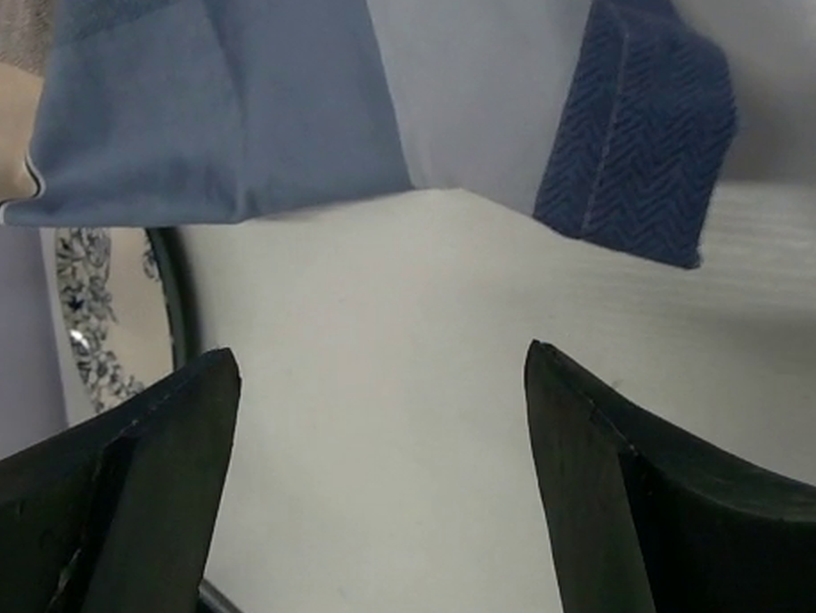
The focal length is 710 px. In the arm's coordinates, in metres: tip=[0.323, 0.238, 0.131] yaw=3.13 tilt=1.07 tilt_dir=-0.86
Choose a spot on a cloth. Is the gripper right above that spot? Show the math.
Cloth: pixel (301, 24)
Spot straight below the gripper: (640, 300)
Gap right in the image ≈ -0.152 m
Gap up in the image ≈ 0.100 m
Image right, in the arm's axes = (cos(yaw), sin(yaw)) = (cos(3.13), sin(3.13)) = (-1.000, 0.012)
Image up, in the arm's axes = (-sin(yaw), cos(yaw)) = (-0.012, -1.000)
Move = gap right * image right + gap up * image up = -0.152 * (-1.000, 0.012) + 0.100 * (-0.012, -1.000) = (0.151, -0.102) m
Goal = tip + move = (0.323, 0.238) + (0.151, -0.102) = (0.474, 0.136) m
Length of the move = sqrt(0.151^2 + (-0.102)^2) = 0.182 m
Lined up (within 0.02 m)? 0.182 >= 0.02, so no
